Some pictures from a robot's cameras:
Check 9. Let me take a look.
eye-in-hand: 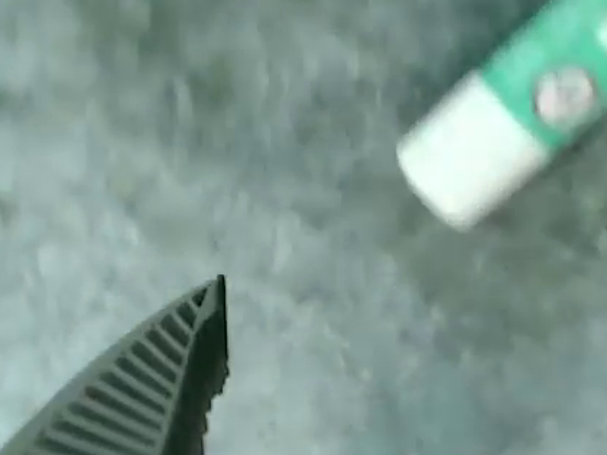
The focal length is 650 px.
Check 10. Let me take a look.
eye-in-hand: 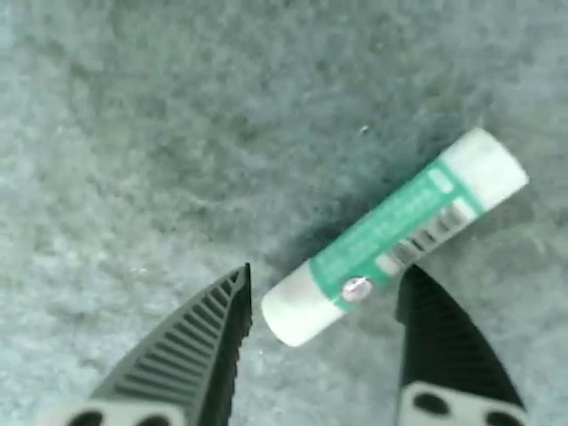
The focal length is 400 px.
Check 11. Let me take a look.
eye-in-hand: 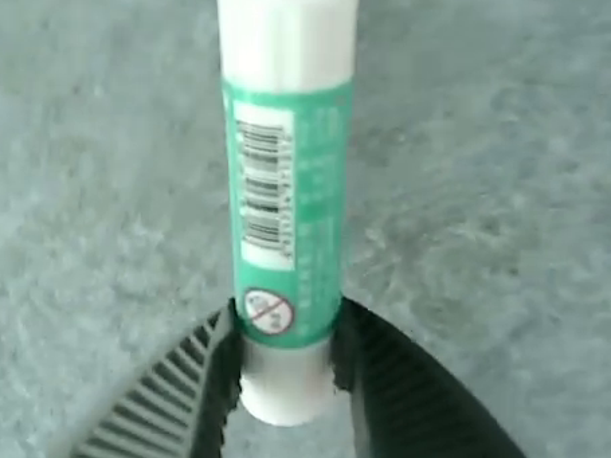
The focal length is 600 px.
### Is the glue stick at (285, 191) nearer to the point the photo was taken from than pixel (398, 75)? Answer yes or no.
yes

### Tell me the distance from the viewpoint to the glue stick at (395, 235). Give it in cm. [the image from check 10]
11.6

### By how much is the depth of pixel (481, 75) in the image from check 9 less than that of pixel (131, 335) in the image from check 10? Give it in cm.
2.4

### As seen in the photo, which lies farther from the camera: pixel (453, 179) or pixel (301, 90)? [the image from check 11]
pixel (453, 179)

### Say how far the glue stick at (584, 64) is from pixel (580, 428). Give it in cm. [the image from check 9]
13.9

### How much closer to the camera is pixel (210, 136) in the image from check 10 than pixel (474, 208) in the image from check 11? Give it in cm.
14.9

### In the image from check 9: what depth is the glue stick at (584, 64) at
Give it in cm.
11.6

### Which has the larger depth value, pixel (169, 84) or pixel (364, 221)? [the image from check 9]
pixel (364, 221)

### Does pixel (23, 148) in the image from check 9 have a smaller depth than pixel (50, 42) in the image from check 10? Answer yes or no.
no

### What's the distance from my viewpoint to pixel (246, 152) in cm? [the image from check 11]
11.0

